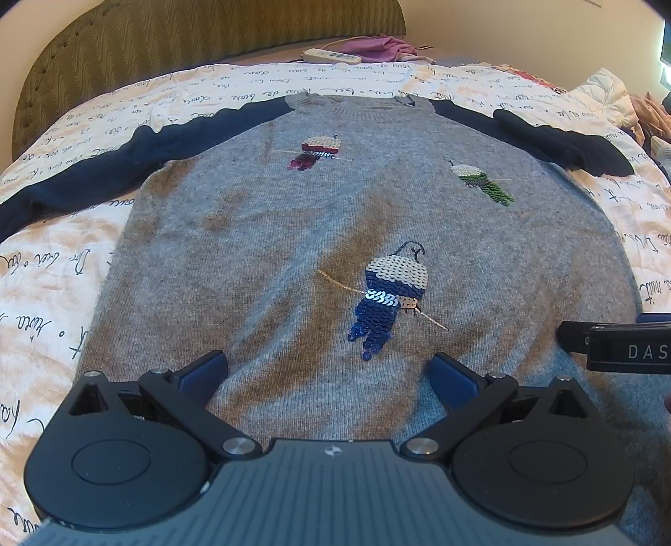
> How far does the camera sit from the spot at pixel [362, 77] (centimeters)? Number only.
43.9
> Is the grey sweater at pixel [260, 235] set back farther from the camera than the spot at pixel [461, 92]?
No.
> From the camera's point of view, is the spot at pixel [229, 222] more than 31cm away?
No.
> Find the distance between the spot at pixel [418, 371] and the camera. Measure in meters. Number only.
0.132
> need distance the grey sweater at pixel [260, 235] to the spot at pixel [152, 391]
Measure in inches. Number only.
4.9
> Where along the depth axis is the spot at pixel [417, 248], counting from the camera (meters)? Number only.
0.182
